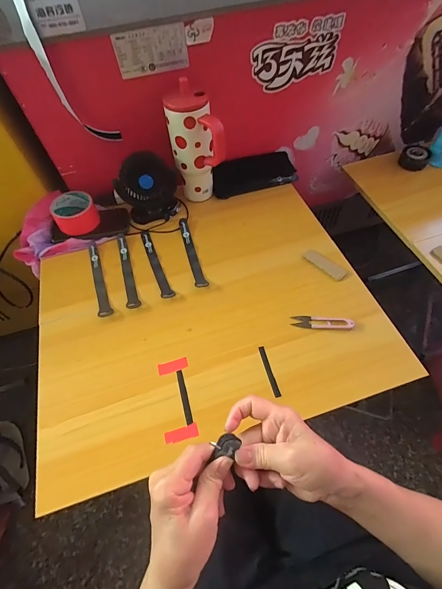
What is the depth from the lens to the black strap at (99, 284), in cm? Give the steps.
Opposite edges: (95, 243), (106, 317)
Actual size parallel to the image plane ~ 14.8 cm
Apparent size = sqrt((106 - 95)**2 + (317 - 243)**2) = 75 px
Focal length ~ 300 px
Distance = focal length * actual size / apparent size = 300 * 14.8 / 75 = 59.2 cm
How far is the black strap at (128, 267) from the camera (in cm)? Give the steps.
Opposite edges: (124, 234), (134, 309)
Actual size parallel to the image plane ~ 15.0 cm
Apparent size = sqrt((134 - 124)**2 + (309 - 234)**2) = 76 px
Distance = focal length * actual size / apparent size = 300 * 15.0 / 76 = 59.2 cm
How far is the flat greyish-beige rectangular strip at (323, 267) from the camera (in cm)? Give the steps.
Opposite edges: (306, 251), (344, 278)
Actual size parallel to the image plane ~ 9.1 cm
Apparent size = sqrt((344 - 306)**2 + (278 - 251)**2) = 47 px
Distance = focal length * actual size / apparent size = 300 * 9.1 / 47 = 58.1 cm
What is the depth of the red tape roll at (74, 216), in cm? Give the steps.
Opposite edges: (50, 214), (98, 214)
Actual size parallel to the image plane ~ 10.2 cm
Apparent size = 98 - 50 = 48 px
Distance = focal length * actual size / apparent size = 300 * 10.2 / 48 = 63.8 cm
